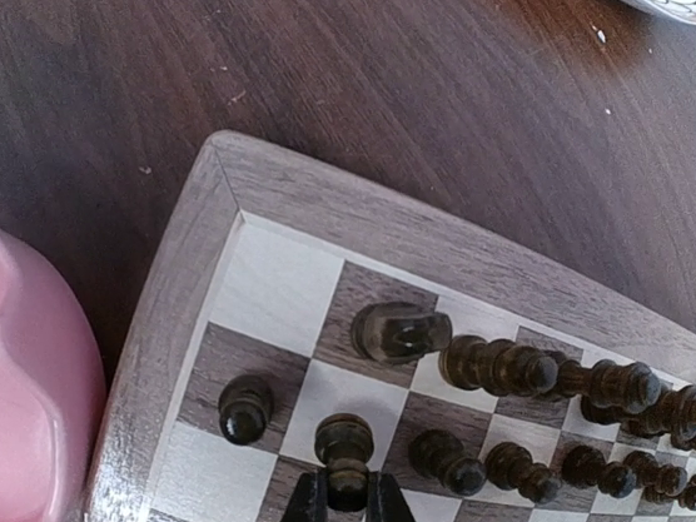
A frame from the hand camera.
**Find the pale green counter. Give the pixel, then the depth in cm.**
I don't see the pale green counter anywhere in the frame.

**Is there a pink bowl in view?**
Yes

**Camera-to-point at (366, 214) range?**
Approx. 12.6 cm

**Say the depth of the board @ (346, 227).**
Approx. 12.4 cm

